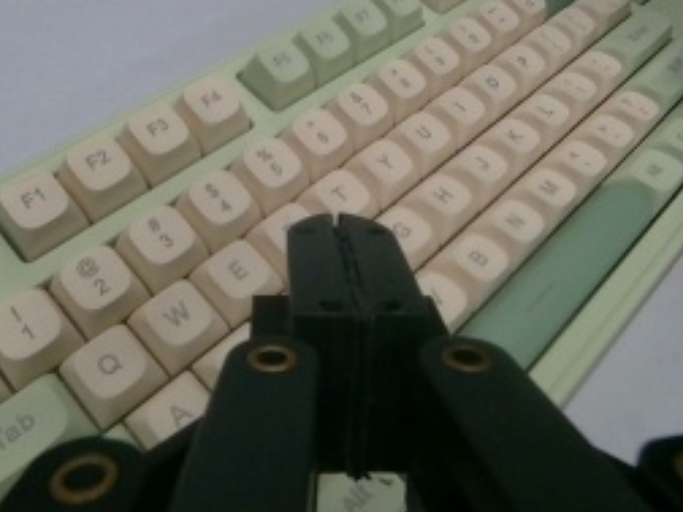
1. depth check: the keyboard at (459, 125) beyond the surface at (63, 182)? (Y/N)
Y
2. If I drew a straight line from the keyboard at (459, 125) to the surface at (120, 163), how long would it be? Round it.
11 centimeters
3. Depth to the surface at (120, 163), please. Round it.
15 centimeters
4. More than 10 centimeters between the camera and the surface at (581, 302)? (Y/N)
Y
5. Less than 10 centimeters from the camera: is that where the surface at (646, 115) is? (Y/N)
N
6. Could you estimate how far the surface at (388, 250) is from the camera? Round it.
9 centimeters
